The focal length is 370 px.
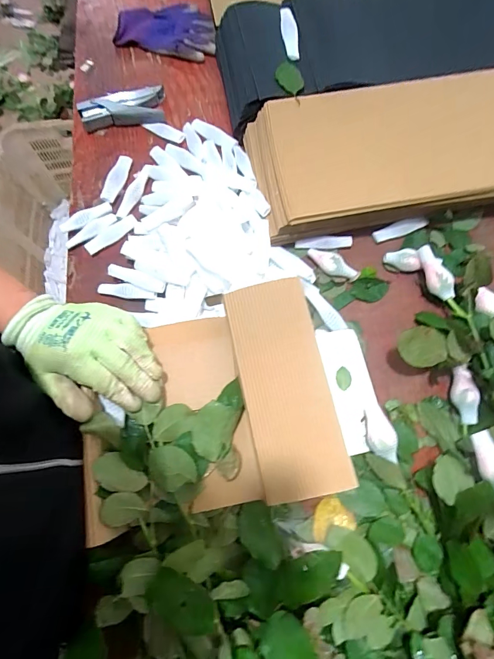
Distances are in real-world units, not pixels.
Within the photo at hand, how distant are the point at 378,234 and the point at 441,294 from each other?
0.463 ft

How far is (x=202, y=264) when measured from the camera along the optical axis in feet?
1.765

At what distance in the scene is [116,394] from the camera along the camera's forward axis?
0.359 meters

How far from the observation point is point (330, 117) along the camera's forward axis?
615mm

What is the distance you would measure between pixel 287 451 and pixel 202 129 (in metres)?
0.586

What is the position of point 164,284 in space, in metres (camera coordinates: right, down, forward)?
(-0.122, -0.066, 0.555)

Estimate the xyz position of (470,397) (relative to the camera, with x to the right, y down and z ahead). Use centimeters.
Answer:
(30.1, 9.3, 48.3)

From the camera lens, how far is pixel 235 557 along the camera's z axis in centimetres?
36.3

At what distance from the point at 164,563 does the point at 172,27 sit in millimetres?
888

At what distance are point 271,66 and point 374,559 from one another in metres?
0.727

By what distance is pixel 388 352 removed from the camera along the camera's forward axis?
543 millimetres

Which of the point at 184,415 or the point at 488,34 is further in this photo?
the point at 488,34

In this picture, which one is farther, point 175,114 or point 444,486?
point 175,114

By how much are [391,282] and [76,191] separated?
55.5cm

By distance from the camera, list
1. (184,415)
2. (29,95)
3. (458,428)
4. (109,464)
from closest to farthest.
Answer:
1. (109,464)
2. (184,415)
3. (458,428)
4. (29,95)

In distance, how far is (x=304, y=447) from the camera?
33.4 cm

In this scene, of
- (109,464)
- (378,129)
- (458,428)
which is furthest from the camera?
(378,129)

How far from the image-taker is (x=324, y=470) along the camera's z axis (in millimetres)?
320

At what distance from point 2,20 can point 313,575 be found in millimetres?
2909

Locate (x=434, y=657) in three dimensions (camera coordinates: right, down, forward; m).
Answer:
(0.199, 0.350, 0.370)

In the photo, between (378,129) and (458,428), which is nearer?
(458,428)

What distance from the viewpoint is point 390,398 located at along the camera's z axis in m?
0.522

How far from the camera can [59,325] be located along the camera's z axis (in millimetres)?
359
